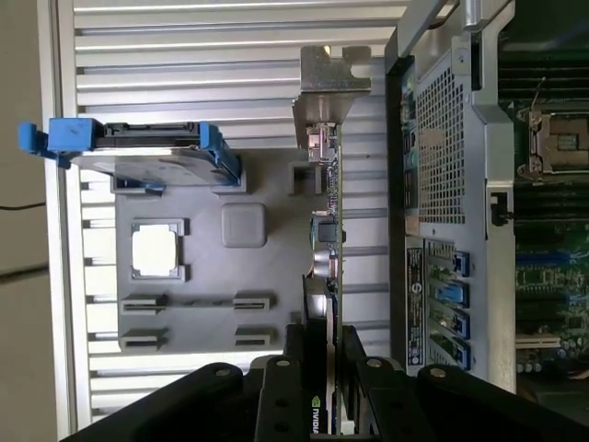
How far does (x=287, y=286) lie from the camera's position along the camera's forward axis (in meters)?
0.38

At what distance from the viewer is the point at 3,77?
3.870 ft

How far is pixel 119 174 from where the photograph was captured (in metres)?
0.30

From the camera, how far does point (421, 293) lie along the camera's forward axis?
0.36 m

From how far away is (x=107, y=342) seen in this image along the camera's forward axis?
1.245ft

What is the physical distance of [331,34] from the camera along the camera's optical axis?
0.38 metres

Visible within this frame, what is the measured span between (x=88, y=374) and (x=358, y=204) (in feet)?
1.10

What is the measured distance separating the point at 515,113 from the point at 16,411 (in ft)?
5.19

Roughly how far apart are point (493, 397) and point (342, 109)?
0.390 ft

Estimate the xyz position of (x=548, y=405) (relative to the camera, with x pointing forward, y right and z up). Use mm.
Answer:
(322, 226, -162)

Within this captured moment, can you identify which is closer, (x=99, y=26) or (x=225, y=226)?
(x=225, y=226)

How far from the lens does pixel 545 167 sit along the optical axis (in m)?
0.35

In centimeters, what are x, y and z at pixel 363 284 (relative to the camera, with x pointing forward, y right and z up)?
(38.2, 7.1, -6.2)

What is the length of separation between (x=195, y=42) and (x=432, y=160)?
269mm

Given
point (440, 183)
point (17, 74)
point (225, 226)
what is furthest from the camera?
point (17, 74)

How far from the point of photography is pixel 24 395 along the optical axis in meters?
1.18

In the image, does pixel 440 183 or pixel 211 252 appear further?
pixel 211 252
